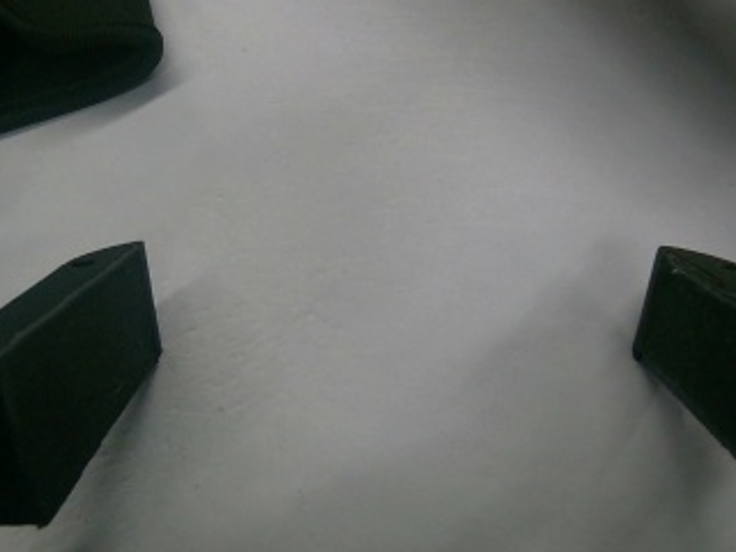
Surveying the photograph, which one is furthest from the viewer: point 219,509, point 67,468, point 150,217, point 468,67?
point 468,67

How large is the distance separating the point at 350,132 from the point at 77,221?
6.4 cm

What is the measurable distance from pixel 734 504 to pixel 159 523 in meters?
0.100

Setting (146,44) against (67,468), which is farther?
(146,44)

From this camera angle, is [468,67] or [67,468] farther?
[468,67]

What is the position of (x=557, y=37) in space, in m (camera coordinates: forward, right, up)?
(0.134, 0.051, 0.064)

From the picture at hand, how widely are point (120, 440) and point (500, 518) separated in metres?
0.068

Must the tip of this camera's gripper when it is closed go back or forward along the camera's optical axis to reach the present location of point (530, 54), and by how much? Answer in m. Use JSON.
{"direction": "forward", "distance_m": 0.024}

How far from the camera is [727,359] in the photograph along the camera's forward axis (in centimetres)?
6.9

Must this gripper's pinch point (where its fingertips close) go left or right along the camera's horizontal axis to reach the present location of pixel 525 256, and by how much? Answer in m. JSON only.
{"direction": "right", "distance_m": 0.029}

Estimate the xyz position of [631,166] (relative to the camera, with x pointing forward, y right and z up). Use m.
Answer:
(0.118, 0.062, 0.026)

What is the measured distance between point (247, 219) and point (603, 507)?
8.8 centimetres

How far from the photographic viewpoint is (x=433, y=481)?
3.46 inches

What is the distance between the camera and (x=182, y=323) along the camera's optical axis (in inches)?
3.88

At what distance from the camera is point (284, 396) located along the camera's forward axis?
0.306 feet

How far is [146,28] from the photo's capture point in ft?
0.382

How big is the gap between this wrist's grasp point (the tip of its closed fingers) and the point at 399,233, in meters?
0.005

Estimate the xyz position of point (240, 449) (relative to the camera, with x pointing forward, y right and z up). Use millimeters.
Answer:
(89, -23, -31)

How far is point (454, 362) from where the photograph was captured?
0.097 metres

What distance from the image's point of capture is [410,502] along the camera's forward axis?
3.40 inches

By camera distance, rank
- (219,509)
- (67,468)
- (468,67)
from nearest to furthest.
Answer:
(67,468) → (219,509) → (468,67)

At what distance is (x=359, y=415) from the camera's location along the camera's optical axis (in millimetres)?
92

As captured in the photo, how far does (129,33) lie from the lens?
0.114 m

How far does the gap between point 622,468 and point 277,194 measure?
0.087 meters

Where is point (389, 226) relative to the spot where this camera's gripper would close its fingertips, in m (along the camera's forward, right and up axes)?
(0.001, 0.000, 0.006)

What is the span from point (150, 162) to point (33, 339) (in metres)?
0.065
